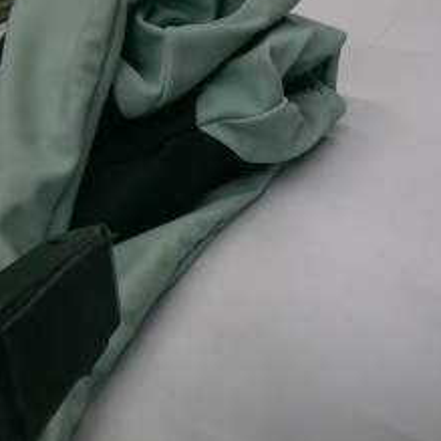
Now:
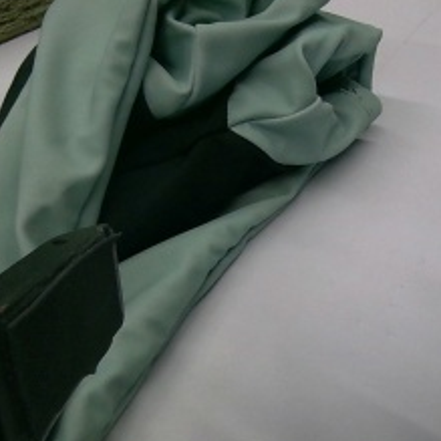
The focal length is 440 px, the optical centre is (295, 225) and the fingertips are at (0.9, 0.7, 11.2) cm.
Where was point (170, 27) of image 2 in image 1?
[140, 28]
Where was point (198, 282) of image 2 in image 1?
[168, 273]
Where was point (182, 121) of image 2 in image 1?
[152, 121]
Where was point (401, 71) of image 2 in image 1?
[366, 73]
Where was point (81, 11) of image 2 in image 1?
[49, 7]
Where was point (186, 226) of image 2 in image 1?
[156, 222]
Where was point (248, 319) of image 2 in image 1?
[217, 309]
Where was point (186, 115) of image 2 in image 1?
[156, 116]
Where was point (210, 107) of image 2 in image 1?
[179, 107]
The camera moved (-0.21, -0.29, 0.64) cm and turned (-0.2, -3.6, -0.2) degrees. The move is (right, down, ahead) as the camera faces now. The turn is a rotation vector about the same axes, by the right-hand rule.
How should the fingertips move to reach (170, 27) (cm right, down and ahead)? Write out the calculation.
Match in image 1: (140, 28)
Lens distortion: small
Without the rotation = (140, 28) rotated by (0.2, 3.6, 0.2) degrees = (171, 30)
Disparity in y = 30 − 27 = 3 px, too small to triangulate
Depth ≈ 15.0 cm
Right of the camera = (x − centre x) × depth ÷ focal length = (170 − 295) × 15.0 ÷ 440 = -4.3 cm
Down from the camera = (y − centre y) × depth ÷ focal length = (27 − 225) × 15.0 ÷ 440 = -6.8 cm
From the fingertips = (right, down, depth) − fingertips = (-4.3, -6.8, 15.0) − (0.9, 0.7, 11.2) = (-5.2, -7.5, 3.8) cm
Between the fingers? no
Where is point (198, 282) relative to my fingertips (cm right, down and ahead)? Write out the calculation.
Match in image 1: (168, 273)
Lens distortion: small, but the shift is too small to rely on once the turn is undone
Depth ≈ 15.6 cm
Right of the camera = (x − centre x) × depth ÷ focal length = (198 − 295) × 15.6 ÷ 440 = -3.4 cm
Down from the camera = (y − centre y) × depth ÷ focal length = (282 − 225) × 15.6 ÷ 440 = 2.0 cm
From the fingertips = (right, down, depth) − fingertips = (-3.4, 2.0, 15.6) − (0.9, 0.7, 11.2) = (-4.3, 1.3, 4.4) cm
Between the fingers? no
